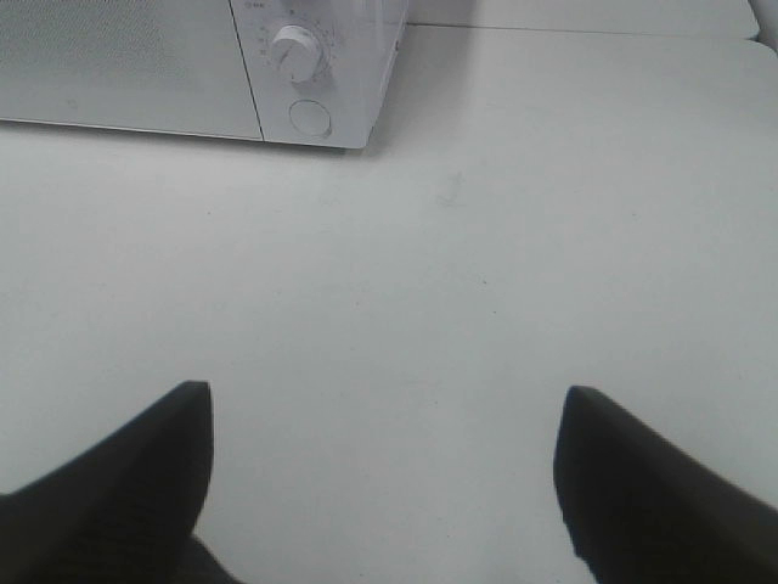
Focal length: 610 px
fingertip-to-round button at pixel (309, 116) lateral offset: 57 mm left
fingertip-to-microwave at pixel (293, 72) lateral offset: 63 mm left
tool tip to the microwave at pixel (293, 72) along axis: 376 mm
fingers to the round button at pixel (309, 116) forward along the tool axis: 413 mm
